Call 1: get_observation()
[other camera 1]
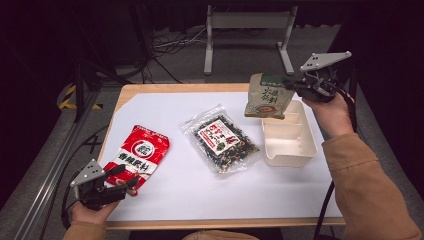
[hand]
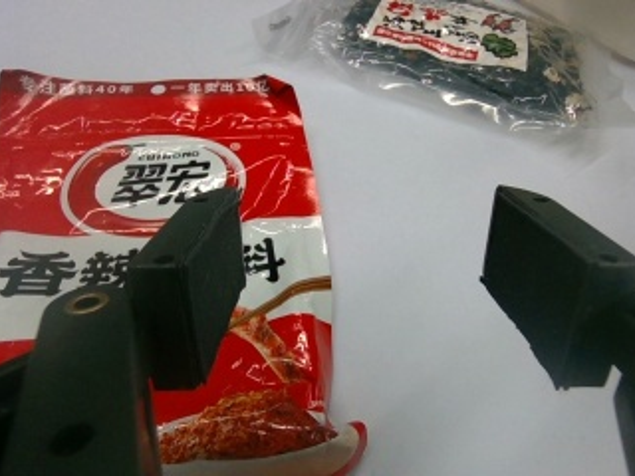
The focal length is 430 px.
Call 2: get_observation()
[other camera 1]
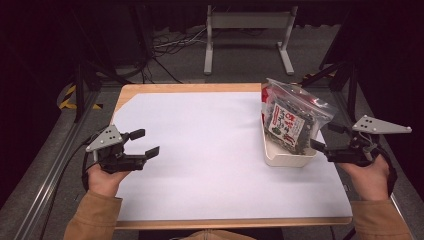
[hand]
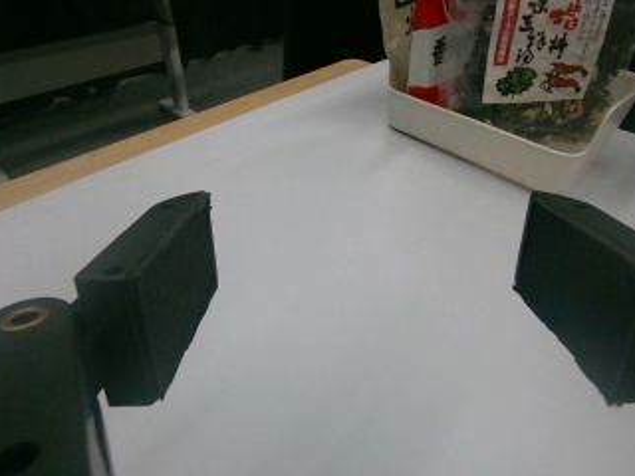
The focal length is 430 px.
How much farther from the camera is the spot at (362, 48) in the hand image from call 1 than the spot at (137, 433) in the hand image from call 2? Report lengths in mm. 79
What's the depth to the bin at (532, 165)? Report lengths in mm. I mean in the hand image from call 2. 399
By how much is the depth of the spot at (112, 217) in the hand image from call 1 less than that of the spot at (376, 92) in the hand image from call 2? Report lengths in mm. 397
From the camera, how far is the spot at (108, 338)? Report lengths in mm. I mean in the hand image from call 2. 72
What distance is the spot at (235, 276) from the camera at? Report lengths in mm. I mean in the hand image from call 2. 320
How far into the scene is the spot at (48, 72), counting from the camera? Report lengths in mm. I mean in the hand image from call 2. 1554
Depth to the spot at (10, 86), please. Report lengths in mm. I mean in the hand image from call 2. 1490
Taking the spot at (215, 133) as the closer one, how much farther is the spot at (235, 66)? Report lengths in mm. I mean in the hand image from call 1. 67
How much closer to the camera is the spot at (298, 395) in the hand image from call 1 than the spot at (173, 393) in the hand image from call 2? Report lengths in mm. 99
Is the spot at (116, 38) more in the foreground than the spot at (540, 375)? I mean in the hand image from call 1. no
